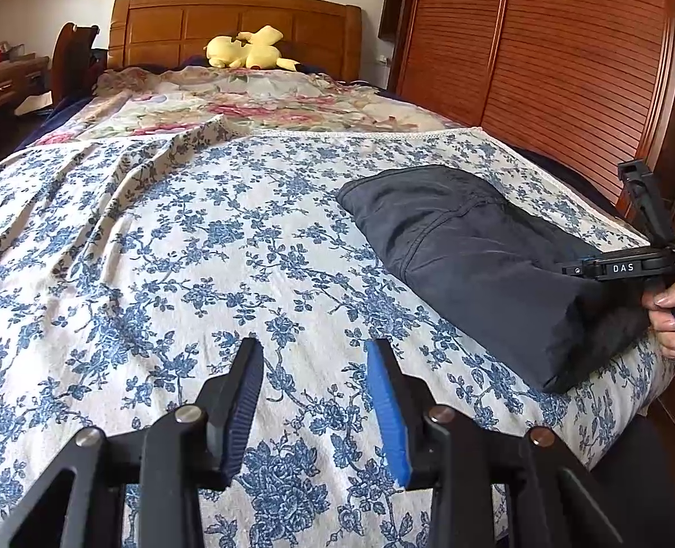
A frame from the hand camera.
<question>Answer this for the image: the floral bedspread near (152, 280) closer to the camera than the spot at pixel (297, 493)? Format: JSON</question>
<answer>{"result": false}</answer>
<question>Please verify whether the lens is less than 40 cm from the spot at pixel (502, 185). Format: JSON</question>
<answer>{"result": false}</answer>
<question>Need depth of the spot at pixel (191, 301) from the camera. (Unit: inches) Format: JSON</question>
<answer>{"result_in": 11.3}</answer>
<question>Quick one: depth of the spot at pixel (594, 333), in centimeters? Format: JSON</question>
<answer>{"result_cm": 24.1}</answer>
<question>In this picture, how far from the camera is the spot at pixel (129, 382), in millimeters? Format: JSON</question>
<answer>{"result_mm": 196}</answer>
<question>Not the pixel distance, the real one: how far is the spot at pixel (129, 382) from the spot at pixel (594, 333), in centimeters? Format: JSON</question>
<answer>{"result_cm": 37.4}</answer>
